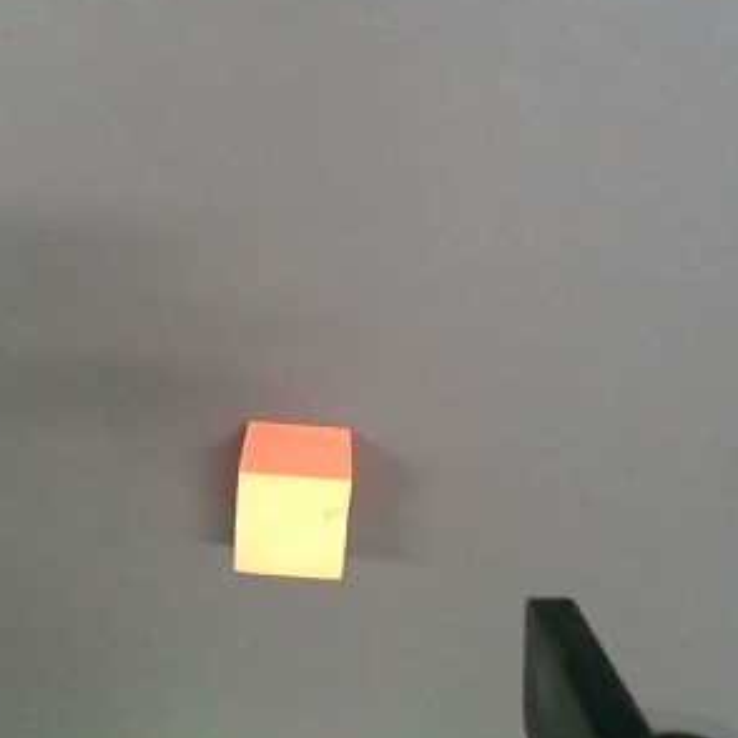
width (the orange block at (294, 503)) (centimeters): 6.2
